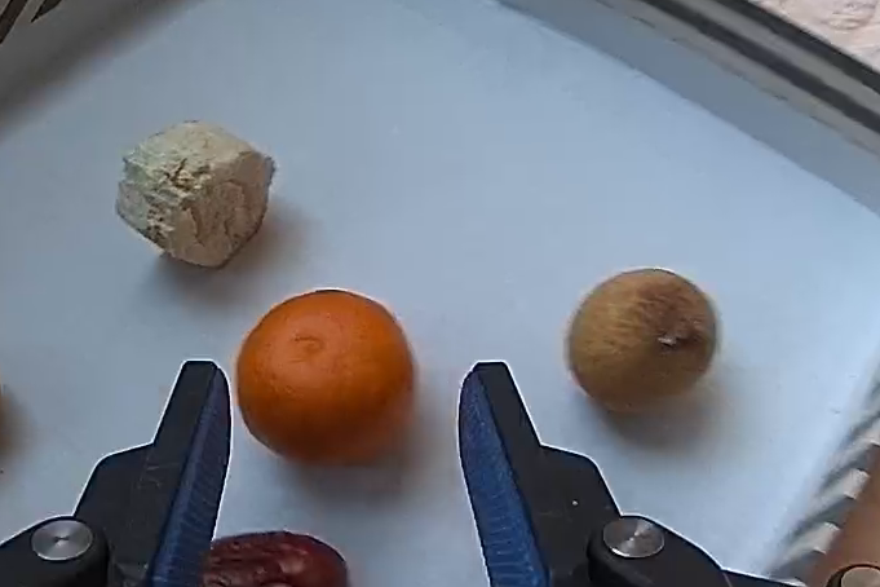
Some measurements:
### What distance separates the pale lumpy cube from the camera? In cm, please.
15.4 cm

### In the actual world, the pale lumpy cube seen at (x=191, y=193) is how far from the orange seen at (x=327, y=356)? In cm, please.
4.5 cm

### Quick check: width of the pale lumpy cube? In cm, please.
3.2 cm

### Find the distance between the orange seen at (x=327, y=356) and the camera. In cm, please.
13.0 cm

